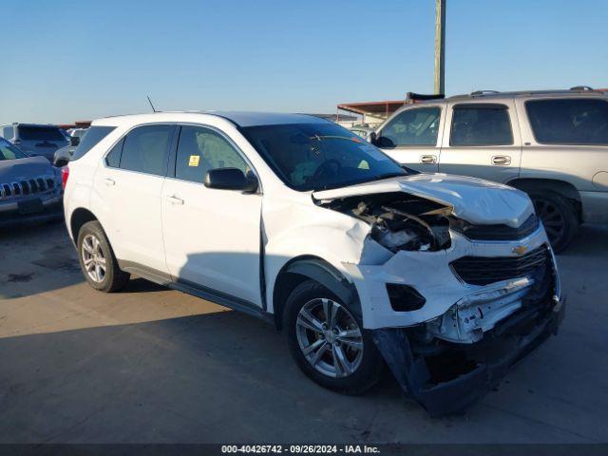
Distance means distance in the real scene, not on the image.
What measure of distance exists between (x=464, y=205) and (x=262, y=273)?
149 centimetres

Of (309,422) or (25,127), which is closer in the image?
(309,422)

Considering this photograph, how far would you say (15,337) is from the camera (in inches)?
173

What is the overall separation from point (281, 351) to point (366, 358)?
3.62ft

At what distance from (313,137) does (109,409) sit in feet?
8.55

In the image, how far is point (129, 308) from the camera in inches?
197

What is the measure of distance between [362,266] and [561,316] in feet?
5.12

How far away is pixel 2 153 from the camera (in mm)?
8820

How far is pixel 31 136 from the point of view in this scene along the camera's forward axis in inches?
643

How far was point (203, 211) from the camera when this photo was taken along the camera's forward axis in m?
4.04

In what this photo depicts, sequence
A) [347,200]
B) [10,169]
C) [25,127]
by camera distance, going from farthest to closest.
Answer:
[25,127] → [10,169] → [347,200]

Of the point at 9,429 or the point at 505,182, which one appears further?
the point at 505,182

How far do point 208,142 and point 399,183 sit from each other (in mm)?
1774

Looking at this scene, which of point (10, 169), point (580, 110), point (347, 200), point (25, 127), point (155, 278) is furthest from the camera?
point (25, 127)

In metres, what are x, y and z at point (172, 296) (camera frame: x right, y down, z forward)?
(-1.38, 0.72, 5.30)

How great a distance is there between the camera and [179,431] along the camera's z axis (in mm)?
3039

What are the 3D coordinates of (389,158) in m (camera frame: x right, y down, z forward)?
(0.79, -0.65, 4.69)

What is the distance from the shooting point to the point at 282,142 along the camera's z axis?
4.11m

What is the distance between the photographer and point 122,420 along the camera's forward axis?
317cm

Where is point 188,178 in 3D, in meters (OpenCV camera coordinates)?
(-0.97, -0.42, 4.26)

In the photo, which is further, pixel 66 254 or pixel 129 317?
pixel 66 254

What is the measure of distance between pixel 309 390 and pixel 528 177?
14.3 feet

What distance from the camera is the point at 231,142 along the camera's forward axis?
4.02 meters
